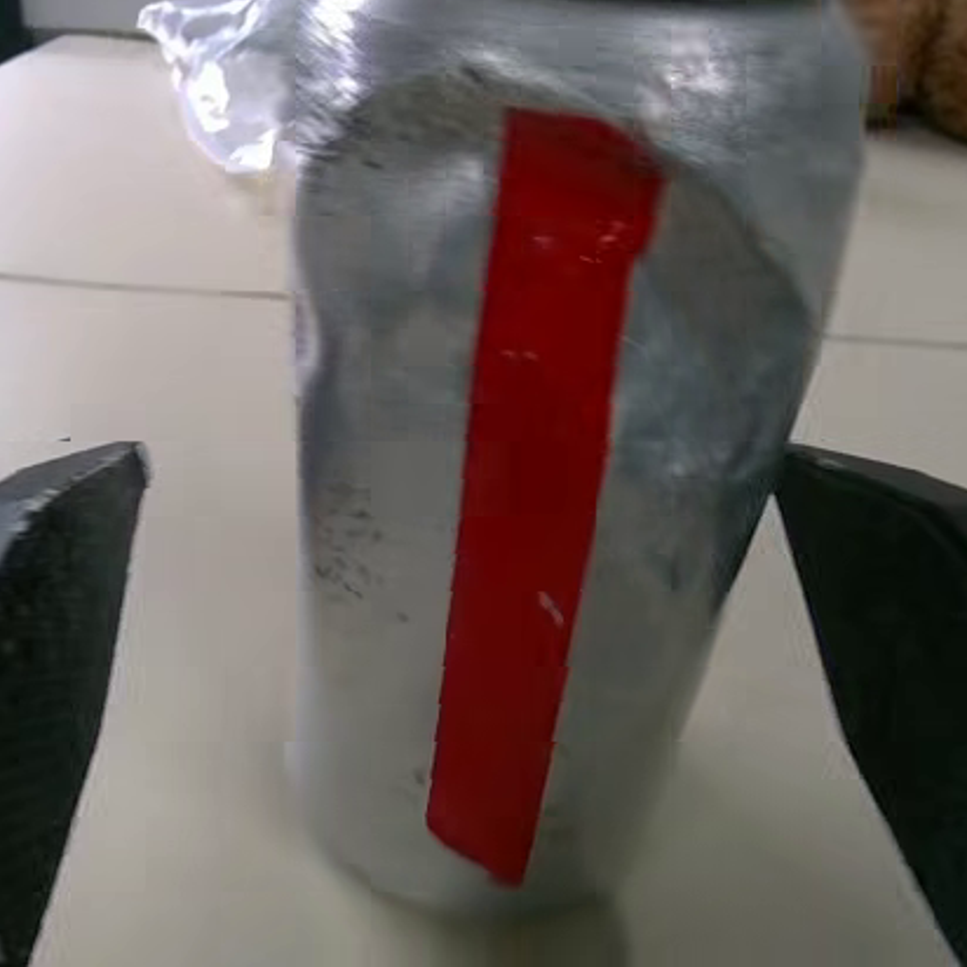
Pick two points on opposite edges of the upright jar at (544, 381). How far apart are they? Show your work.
True size ≈ 4.3 cm
Opposite edges: (300, 365), (801, 399)
Size in pixels = √((801 − 300)² + (399 − 365)²) = 502 px
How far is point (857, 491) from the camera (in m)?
0.080
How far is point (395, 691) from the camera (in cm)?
8.9
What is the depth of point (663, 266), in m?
0.067
